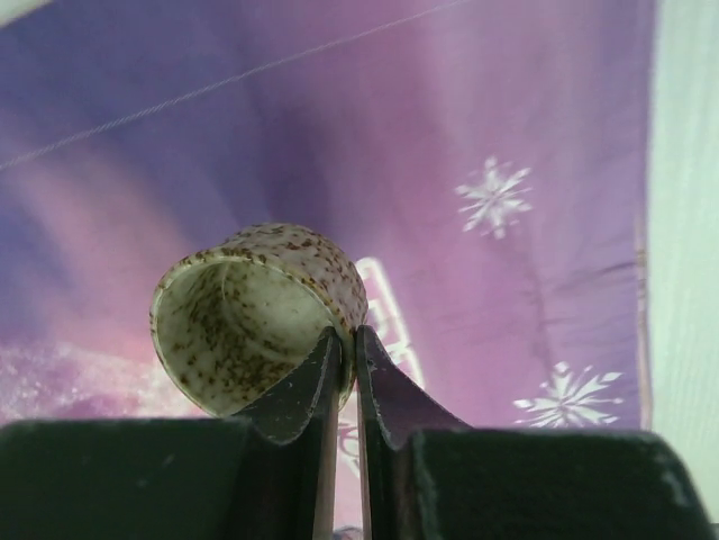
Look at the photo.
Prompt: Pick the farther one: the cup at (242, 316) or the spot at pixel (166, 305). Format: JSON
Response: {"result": "cup at (242, 316)"}

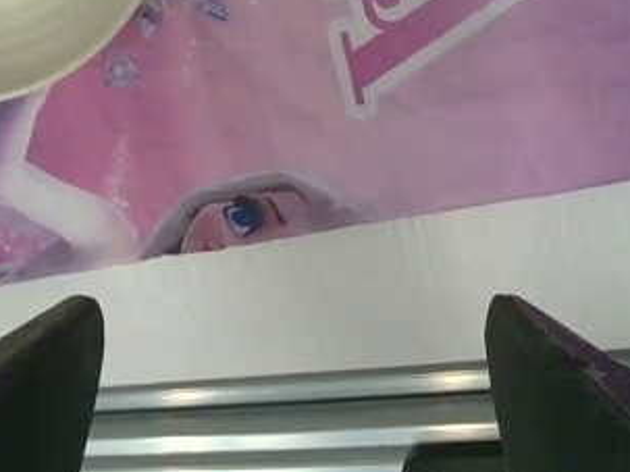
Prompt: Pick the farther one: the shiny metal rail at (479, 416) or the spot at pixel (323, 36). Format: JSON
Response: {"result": "shiny metal rail at (479, 416)"}

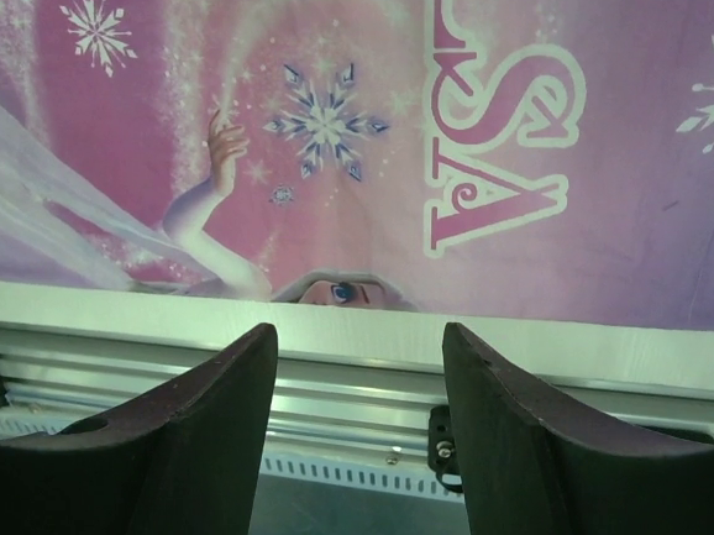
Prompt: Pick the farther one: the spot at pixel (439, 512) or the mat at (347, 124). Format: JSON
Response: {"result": "spot at pixel (439, 512)"}

